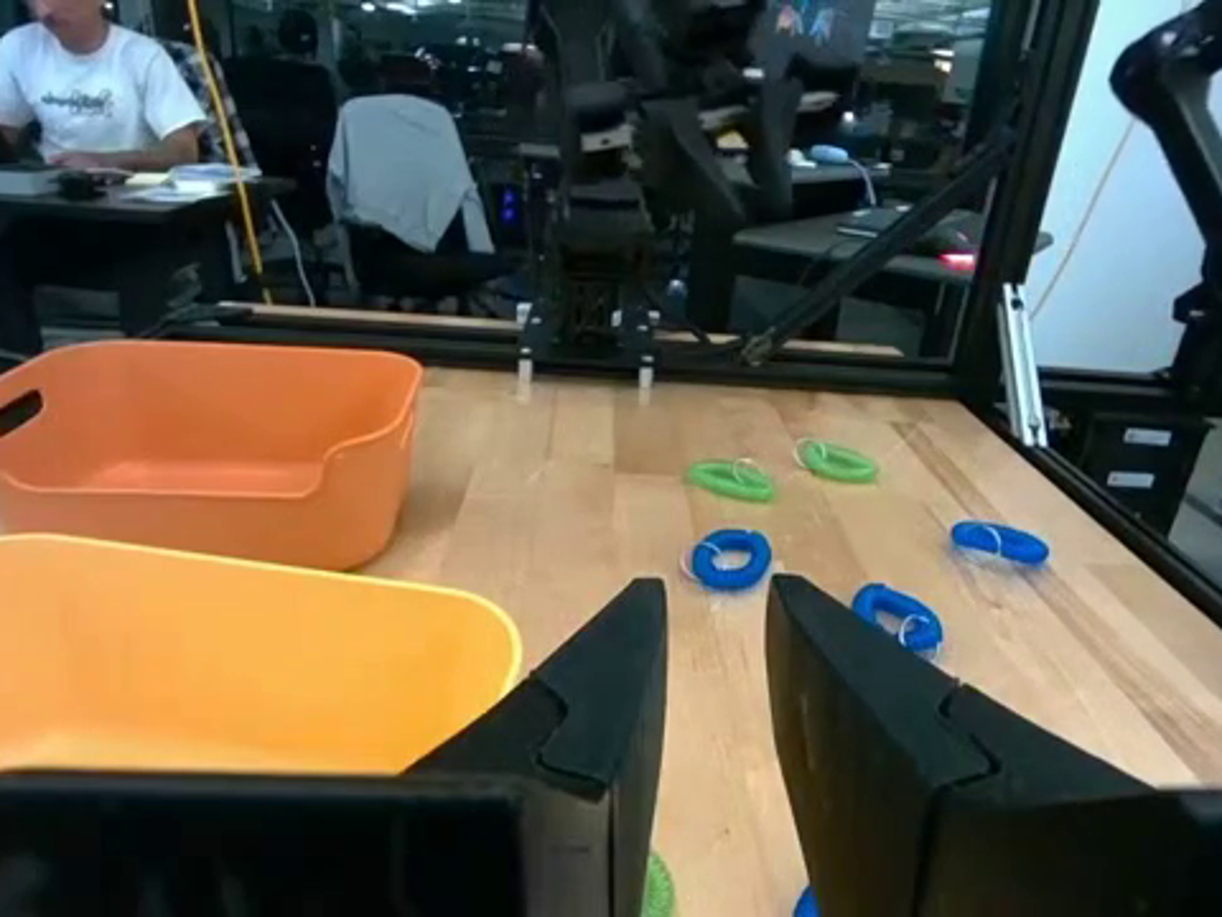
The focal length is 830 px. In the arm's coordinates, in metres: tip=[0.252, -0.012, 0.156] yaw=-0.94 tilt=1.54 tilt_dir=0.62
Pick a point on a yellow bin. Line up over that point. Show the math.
Yellow bin: at (148, 666)
Going straight down, the gripper lands: below the image
Offset right in the image ≈ -0.169 m
Offset up in the image ≈ 0.145 m
Image right, in the arm's axes = (cos(yaw), sin(yaw)) = (cos(-0.94), sin(-0.94)) = (0.590, -0.808)
Image up, in the arm's axes = (-sin(yaw), cos(yaw)) = (0.808, 0.590)
Move = offset right * image right + offset up * image up = -0.169 * (0.590, -0.808) + 0.145 * (0.808, 0.590) = (0.017, 0.222) m
Target = tip + move = (0.252, -0.012) + (0.017, 0.222) = (0.269, 0.210) m
Length of the move = sqrt(0.017^2 + 0.222^2) = 0.223 m
Lined up to begin with (within 0.02 m)? 0.223 >= 0.02, so no
